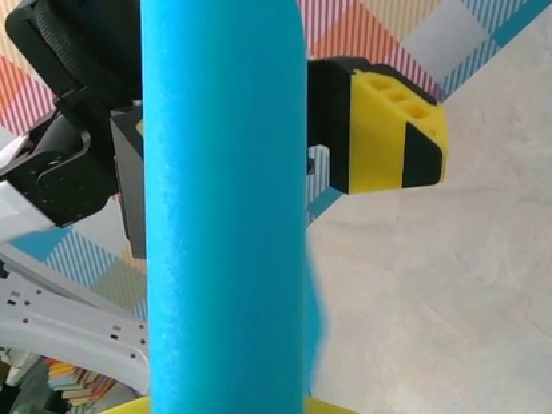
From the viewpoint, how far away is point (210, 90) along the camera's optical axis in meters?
0.063

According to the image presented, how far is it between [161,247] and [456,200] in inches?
22.08

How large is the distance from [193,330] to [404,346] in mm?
495

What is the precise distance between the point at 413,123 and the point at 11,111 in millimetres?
624

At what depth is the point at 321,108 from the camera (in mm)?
260

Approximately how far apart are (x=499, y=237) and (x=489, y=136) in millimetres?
141

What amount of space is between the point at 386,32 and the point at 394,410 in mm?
477

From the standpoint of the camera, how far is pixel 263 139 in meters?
0.065

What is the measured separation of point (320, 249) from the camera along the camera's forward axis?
2.380 ft

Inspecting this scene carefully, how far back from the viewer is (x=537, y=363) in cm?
42.2

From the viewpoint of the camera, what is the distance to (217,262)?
6.2 cm

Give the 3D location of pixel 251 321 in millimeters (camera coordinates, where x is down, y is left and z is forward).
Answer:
(14, 3, 63)

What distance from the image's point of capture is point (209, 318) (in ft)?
0.203

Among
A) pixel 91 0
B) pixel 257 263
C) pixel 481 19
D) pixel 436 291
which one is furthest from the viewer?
pixel 481 19

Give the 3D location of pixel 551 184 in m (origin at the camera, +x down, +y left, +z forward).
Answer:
(-0.020, -0.251, 0.513)

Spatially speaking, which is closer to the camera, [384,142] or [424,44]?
[384,142]

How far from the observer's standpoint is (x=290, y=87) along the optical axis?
0.068 m

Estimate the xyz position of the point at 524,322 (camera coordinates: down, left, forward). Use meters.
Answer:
(0.095, -0.203, 0.451)

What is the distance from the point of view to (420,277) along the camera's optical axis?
563 mm

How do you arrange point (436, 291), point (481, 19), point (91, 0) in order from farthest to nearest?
1. point (481, 19)
2. point (436, 291)
3. point (91, 0)

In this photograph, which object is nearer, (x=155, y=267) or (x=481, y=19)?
(x=155, y=267)

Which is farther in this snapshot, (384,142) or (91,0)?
(91,0)

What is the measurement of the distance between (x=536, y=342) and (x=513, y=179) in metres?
0.179
